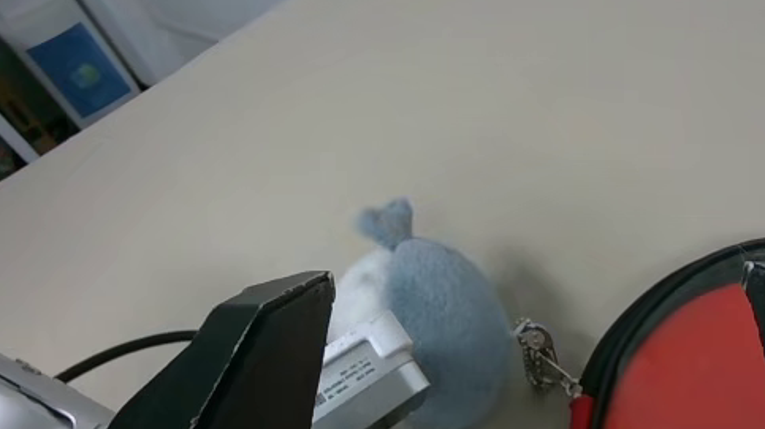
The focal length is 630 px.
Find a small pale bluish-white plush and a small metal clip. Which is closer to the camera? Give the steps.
Small pale bluish-white plush: pixel (437, 295), depth ~ 21.9 cm
Small metal clip: pixel (544, 371), depth ~ 25.3 cm
Depths: 21.9 < 25.3
Answer: small pale bluish-white plush
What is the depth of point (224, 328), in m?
0.073
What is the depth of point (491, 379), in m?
0.221
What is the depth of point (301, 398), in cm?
8.6
